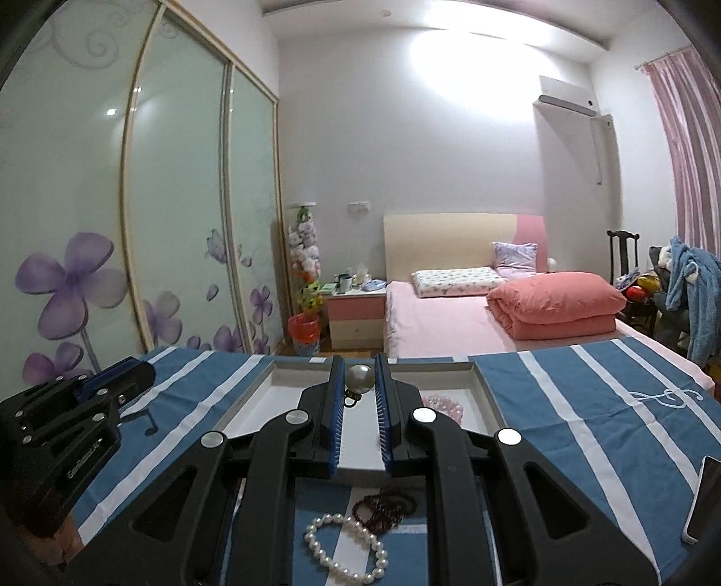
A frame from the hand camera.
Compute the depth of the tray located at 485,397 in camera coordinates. 32.4cm, roughly.
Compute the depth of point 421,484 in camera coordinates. 21.2cm, roughly.
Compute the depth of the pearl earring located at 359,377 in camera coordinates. 11.6cm, roughly.
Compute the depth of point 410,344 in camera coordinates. 124.4cm, roughly.
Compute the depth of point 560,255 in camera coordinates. 215.3cm, roughly.
